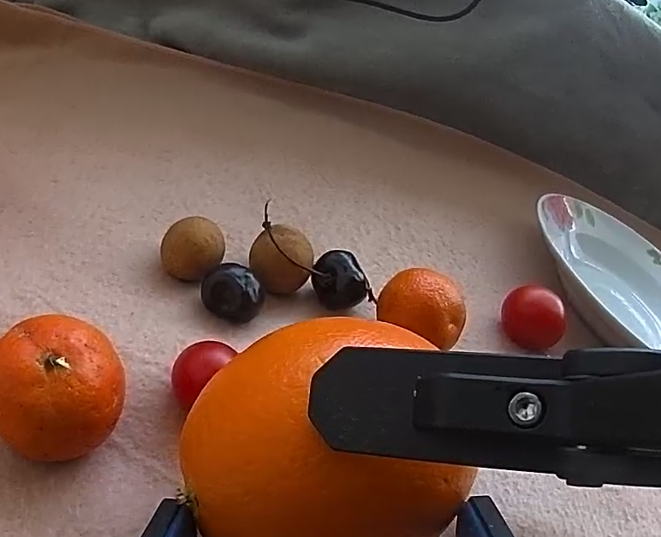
1. depth of the point at [462, 193]
Answer in millimeters.
It's about 355 millimetres away.
2. depth of the point at [493, 438]
Answer in millimeters.
It's about 74 millimetres away.
3. depth of the point at [350, 531]
Answer in millimeters.
It's about 92 millimetres away.
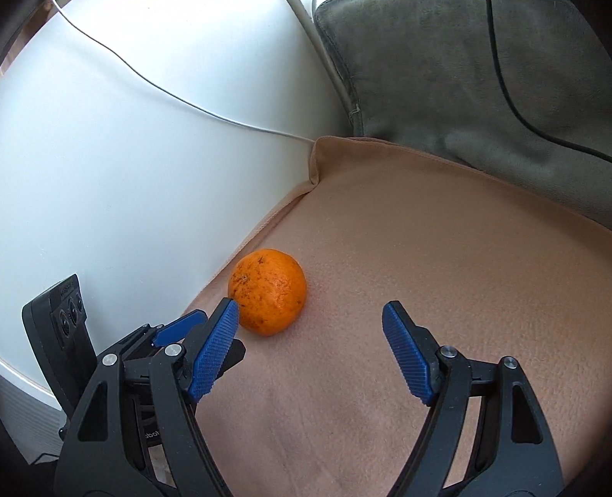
4. depth of the point at [297, 179]
Answer in millimeters.
It's about 285 millimetres away.
5. depth of the point at [397, 420]
Answer in millimeters.
It's about 116 millimetres away.
6. depth of the point at [129, 245]
Answer in millimeters.
It's about 190 millimetres away.
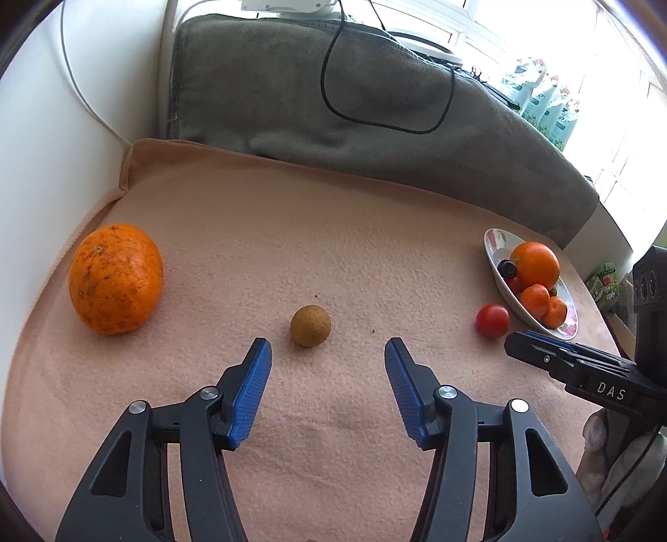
7. depth of the point at [530, 258]
Answer in millimeters.
It's about 222 millimetres away.
8. depth of the point at [395, 150]
Answer in millimeters.
It's about 273 millimetres away.
9. depth of the point at [301, 58]
Answer in millimeters.
It's about 201 millimetres away.
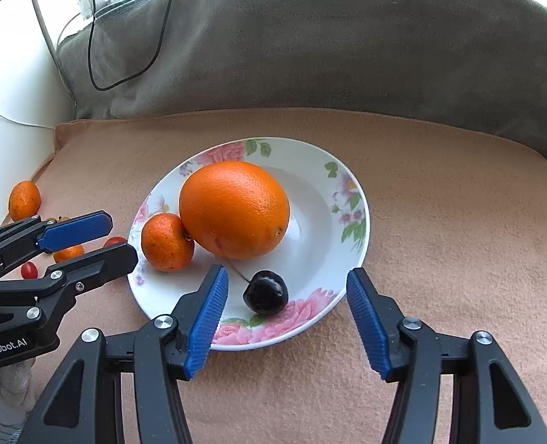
10. depth of the point at [414, 235]
Answer in millimeters.
It's about 176 millimetres away.
11. depth of the point at [430, 29]
Answer in millimeters.
It's about 150 millimetres away.
12. depth of the point at [217, 210]
Answer in millimeters.
It's about 150 millimetres away.
